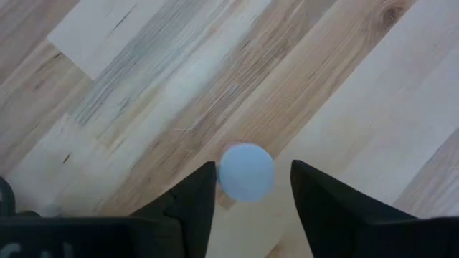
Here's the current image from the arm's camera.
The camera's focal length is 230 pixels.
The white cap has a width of 0.024 m.
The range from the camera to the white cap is 0.101 m.
